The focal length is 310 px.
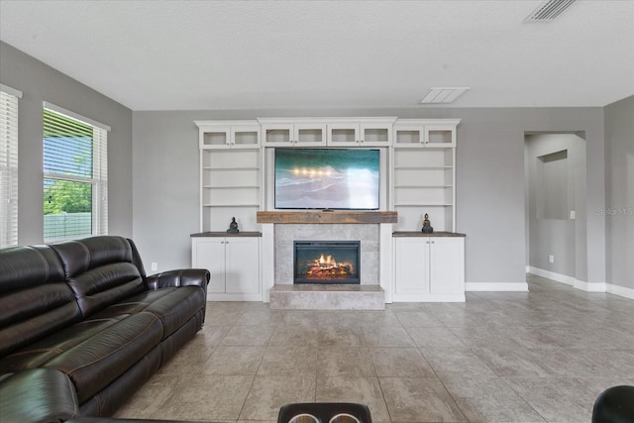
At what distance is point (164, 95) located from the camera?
13.8 feet

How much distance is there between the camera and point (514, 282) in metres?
4.65

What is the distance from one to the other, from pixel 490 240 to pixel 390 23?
11.6 ft

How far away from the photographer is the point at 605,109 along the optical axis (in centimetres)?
466

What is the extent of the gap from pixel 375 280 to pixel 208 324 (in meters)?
2.19

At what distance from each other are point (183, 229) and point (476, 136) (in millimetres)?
4684

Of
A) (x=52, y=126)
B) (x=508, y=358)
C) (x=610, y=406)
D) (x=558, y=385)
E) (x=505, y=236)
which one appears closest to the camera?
(x=610, y=406)

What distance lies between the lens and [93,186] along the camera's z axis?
4.11 meters

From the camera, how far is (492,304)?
13.1 feet

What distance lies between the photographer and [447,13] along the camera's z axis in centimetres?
246

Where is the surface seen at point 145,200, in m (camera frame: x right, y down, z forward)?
(-2.65, -0.17, 4.80)

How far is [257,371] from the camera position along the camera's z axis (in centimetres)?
230

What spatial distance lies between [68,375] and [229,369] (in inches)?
44.0

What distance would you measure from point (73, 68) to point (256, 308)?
11.2 feet

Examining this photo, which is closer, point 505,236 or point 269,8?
point 269,8

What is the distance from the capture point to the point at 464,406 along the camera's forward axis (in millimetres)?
1882

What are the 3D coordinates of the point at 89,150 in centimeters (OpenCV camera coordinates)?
(-295, -80, 403)

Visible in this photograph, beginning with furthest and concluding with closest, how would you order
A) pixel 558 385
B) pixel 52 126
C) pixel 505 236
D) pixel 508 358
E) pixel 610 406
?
pixel 505 236 > pixel 52 126 > pixel 508 358 > pixel 558 385 > pixel 610 406

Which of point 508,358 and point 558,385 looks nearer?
point 558,385

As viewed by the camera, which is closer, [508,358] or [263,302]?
[508,358]

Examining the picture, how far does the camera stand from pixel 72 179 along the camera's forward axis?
146 inches

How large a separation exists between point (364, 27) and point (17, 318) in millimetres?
3163

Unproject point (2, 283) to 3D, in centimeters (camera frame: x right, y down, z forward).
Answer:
(-183, 42, 181)
